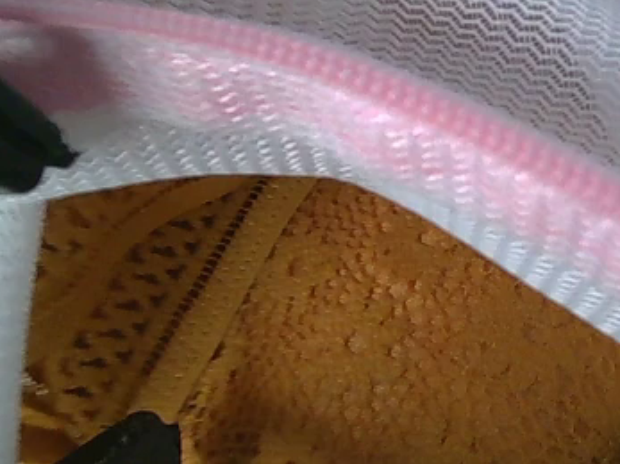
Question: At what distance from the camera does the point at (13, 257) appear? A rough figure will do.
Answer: 8 cm

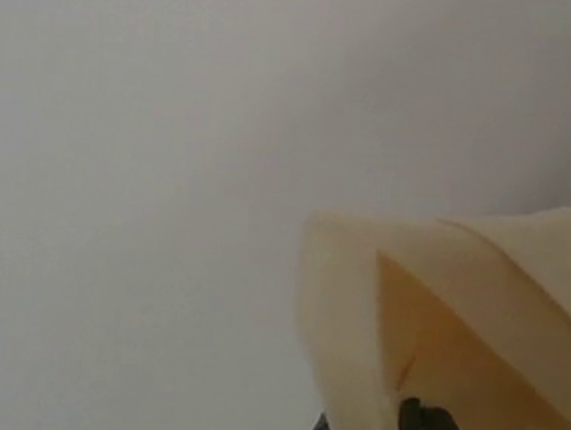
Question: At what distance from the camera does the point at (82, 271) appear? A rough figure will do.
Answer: 27 cm

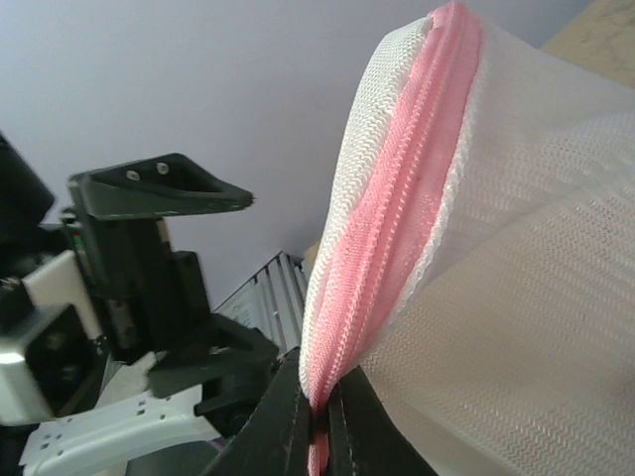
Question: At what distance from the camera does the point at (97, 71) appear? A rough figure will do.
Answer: 48 cm

